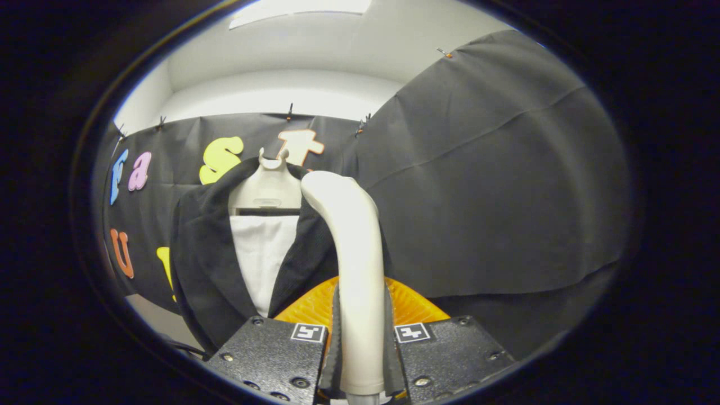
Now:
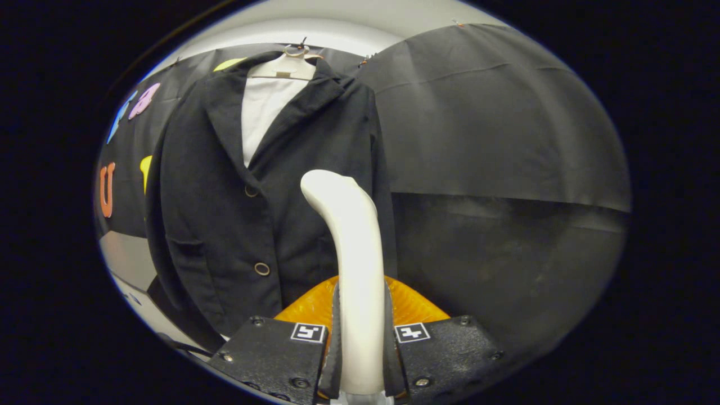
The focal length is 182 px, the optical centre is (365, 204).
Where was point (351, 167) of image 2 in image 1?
hidden
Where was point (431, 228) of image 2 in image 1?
hidden
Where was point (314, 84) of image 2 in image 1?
[301, 229]
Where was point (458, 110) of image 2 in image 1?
[468, 202]
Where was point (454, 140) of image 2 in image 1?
[466, 240]
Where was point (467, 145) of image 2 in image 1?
[480, 246]
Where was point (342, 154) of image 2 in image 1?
hidden
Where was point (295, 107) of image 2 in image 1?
[289, 266]
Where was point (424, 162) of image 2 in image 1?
[436, 265]
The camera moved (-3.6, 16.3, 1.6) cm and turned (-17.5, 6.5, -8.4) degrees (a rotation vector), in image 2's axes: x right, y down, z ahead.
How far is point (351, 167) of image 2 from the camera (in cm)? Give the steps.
Match in image 1: hidden, so can't triangulate
Depth by eye ~ 25.4 cm
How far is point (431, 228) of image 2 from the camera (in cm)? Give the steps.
Match in image 1: hidden, so can't triangulate
Depth by eye ~ 39.1 cm
